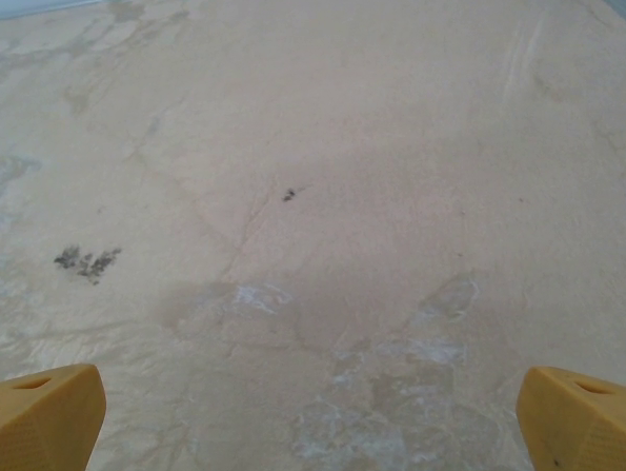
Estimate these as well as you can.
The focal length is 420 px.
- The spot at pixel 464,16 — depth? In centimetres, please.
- 27.6 centimetres
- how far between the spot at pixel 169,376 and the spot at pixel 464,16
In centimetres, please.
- 28.0 centimetres
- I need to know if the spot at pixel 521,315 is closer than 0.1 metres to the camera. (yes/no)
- no
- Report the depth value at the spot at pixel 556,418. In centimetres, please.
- 8.1 centimetres
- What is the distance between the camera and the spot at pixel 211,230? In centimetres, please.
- 19.5 centimetres
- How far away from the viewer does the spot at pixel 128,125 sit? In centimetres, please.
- 24.5 centimetres
